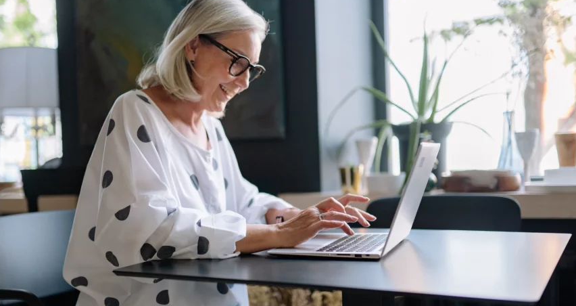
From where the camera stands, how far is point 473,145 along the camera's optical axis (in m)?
2.52

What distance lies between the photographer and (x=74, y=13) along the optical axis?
2.78 meters

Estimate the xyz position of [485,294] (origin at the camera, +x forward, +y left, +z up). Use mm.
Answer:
(805, -253, -182)

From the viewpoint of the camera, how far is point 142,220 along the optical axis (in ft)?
3.77

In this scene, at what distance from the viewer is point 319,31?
228cm

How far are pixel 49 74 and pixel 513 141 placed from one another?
6.69 feet

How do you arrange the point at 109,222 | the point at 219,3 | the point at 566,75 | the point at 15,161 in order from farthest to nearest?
the point at 15,161 > the point at 566,75 > the point at 219,3 > the point at 109,222

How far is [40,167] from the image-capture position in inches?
97.3

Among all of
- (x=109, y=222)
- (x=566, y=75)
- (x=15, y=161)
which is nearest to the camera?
(x=109, y=222)

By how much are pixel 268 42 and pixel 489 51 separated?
0.88 meters

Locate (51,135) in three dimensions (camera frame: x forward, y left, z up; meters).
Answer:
(3.25, 1.26, 0.10)

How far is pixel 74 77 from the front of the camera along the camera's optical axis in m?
2.83

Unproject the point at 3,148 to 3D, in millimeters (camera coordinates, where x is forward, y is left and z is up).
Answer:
(3536, 1663, 25)

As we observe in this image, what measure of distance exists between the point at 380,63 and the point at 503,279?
190cm

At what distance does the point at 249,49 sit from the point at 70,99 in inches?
65.4

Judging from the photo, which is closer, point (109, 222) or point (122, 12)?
point (109, 222)

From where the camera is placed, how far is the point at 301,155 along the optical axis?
232 centimetres

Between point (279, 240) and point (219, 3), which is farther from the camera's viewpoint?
point (219, 3)

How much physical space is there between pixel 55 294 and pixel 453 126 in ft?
5.43

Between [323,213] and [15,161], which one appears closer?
[323,213]

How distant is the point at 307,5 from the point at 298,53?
0.58 feet

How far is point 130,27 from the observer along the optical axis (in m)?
2.60

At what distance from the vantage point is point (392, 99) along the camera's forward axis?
8.82ft
